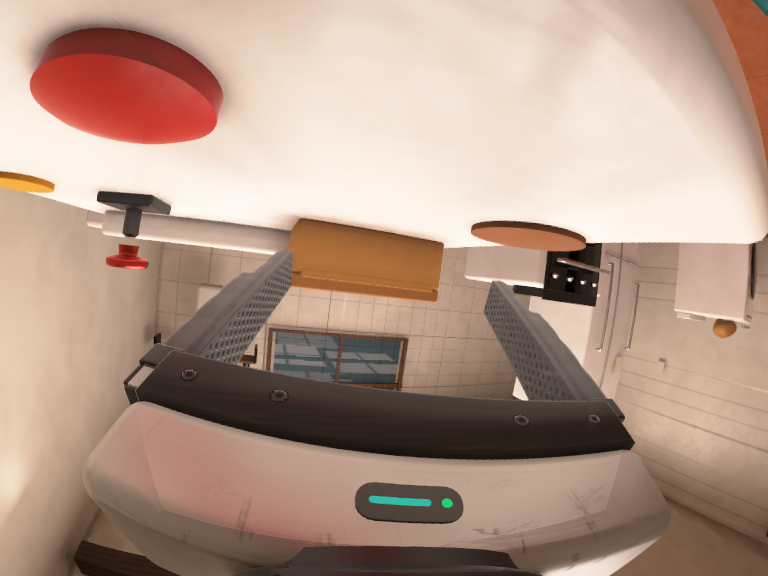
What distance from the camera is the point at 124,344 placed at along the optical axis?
2.238 meters

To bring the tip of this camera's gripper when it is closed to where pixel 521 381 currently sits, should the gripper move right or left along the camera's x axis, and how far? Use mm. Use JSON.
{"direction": "right", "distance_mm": 61}

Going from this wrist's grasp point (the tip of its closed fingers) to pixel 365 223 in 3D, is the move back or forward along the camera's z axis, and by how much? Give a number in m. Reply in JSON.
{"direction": "forward", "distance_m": 0.127}

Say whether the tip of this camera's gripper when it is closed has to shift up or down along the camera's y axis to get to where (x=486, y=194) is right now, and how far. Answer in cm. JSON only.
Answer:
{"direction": "up", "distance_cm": 4.7}

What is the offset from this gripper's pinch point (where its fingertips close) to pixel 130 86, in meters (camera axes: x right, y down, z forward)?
(-0.068, -0.047, -0.155)

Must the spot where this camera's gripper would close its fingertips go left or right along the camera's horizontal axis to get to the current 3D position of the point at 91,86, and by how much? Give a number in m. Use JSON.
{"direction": "left", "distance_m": 0.079}

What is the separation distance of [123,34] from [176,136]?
48 mm

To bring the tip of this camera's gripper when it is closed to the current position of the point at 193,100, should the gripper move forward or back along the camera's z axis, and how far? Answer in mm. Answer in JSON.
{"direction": "back", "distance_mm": 139}

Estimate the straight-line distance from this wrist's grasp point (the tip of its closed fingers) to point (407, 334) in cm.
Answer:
402.3

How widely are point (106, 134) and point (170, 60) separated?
0.048 m

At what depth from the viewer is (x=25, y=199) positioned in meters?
0.812

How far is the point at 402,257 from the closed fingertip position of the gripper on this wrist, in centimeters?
17.8

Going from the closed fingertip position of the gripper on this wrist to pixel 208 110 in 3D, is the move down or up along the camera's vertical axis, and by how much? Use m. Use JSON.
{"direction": "up", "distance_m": 0.049}

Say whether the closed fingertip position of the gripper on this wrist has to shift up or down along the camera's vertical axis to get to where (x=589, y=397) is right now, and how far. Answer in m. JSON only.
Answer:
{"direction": "down", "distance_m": 0.043}

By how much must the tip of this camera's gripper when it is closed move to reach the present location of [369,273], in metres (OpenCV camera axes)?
(-0.021, -0.013, 0.162)

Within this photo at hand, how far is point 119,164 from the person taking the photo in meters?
0.153

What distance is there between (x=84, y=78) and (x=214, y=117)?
44mm

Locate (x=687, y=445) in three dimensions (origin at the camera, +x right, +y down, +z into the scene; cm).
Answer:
(320.1, 166.1, 209.9)

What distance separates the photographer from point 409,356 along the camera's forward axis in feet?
13.820

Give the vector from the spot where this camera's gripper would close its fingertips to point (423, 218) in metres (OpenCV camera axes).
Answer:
(0.028, -0.054, 0.056)
